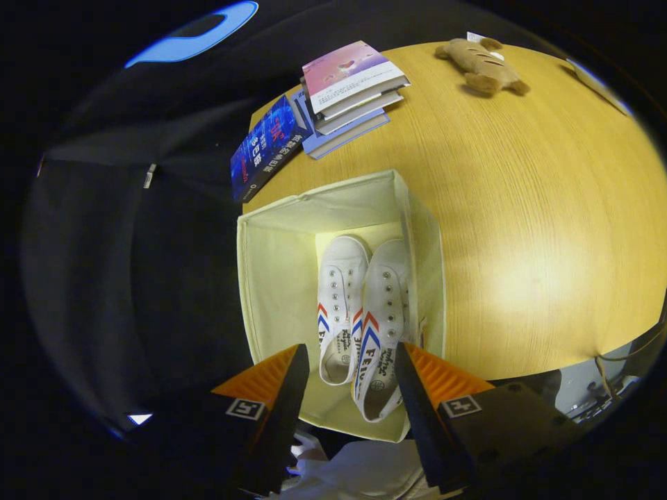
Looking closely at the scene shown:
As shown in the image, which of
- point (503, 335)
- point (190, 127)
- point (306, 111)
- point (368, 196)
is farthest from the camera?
point (190, 127)

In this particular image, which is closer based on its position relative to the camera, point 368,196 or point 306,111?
point 368,196

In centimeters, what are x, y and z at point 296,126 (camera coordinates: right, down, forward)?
(-7.4, -26.3, 36.0)

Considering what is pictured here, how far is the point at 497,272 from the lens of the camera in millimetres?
244

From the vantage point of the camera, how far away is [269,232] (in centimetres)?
29.6

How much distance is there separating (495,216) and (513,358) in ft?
0.779

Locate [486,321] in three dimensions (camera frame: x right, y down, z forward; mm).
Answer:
(209, 112, 250)

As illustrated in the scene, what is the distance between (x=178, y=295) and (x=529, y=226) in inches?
37.25

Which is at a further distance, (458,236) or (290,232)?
(290,232)

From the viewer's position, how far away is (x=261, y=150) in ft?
1.440

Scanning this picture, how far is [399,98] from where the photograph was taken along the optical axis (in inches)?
11.19

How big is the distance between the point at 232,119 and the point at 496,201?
0.888m

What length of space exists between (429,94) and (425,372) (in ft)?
1.519

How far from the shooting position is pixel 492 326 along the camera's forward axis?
0.241 meters

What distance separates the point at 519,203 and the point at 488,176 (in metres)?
0.062

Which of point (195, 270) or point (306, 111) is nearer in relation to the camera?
point (306, 111)

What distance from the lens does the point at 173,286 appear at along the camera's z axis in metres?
0.653

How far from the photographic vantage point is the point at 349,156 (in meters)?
0.380

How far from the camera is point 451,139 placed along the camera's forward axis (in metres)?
0.279

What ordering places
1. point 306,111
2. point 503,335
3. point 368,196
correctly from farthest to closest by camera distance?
point 306,111, point 503,335, point 368,196

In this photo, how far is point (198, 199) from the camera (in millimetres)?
786

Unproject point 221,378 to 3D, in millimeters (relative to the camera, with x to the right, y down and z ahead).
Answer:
(-443, 547, 654)

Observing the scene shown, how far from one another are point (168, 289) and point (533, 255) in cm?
95.5
